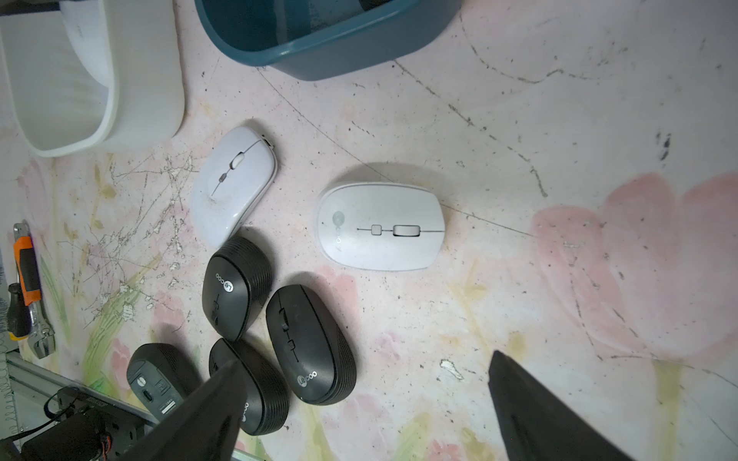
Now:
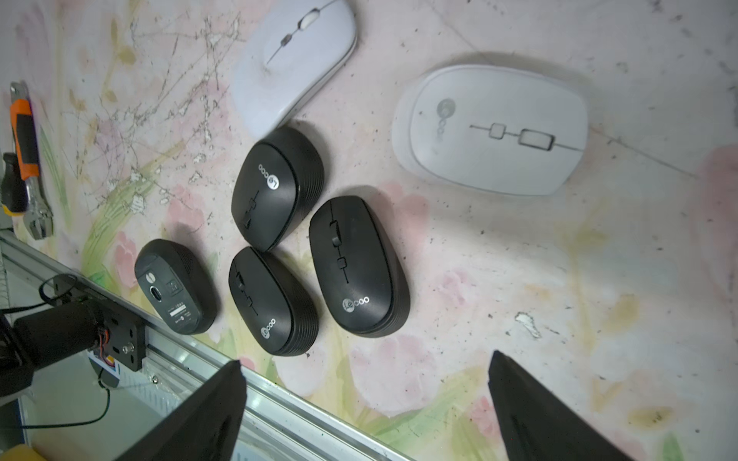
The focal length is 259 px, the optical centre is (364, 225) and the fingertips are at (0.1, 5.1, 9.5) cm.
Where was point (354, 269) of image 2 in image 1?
[301, 348]
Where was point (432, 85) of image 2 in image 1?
[327, 202]
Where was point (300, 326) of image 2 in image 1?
[270, 404]
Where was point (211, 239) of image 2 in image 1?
[192, 334]
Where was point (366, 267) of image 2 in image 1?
[311, 344]
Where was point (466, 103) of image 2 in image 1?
[351, 213]
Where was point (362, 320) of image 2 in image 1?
[315, 392]
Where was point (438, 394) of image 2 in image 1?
[399, 445]
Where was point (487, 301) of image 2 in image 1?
[416, 354]
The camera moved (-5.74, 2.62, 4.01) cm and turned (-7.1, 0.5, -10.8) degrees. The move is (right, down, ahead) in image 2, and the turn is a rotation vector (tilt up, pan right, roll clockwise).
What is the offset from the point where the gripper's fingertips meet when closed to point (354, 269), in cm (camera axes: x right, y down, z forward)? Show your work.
In image 1: (301, 348)
Lens distortion: small
With the camera's turn undone = (301, 348) rotated by (7.1, -0.5, 10.8) degrees = (283, 298)
Parallax in x = 283 - 354 = -71 px
Pixels from centre = 283 - 364 = -81 px
Depth = (focal length * move right - pixels from centre * move ahead) / parallax = (259 * (-5.74) - (-81) * 4.01) / (-71) = (-1486.66 - (-324.81)) / (-71) = -1161.85 / (-71) = 16.4 cm
Right of the camera: about -0.6 cm
Down from the camera: about 2.5 cm
Offset = (right, down, depth) - fingertips = (-0.6, 2.5, 16.4) - (0.1, 5.1, 9.5) = (-0.7, -2.6, 6.9) cm
Between the fingers? no
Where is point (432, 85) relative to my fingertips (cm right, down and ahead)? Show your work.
In image 1: (327, 202)
Lens distortion: small
With the camera's turn undone = (327, 202) rotated by (7.1, -0.5, 10.8) degrees = (332, 162)
Parallax in x = 332 - 432 = -100 px
Pixels from centre = 332 - 364 = -32 px
Depth = (focal length * move right - pixels from centre * move ahead) / parallax = (259 * (-5.74) - (-32) * 4.01) / (-100) = (-1486.66 - (-128.32)) / (-100) = -1358.34 / (-100) = 13.6 cm
Right of the camera: about 3.6 cm
Down from the camera: about -6.9 cm
Offset = (right, down, depth) - fingertips = (3.6, -6.9, 13.6) - (0.1, 5.1, 9.5) = (3.5, -12.0, 4.1) cm
Between the fingers? no
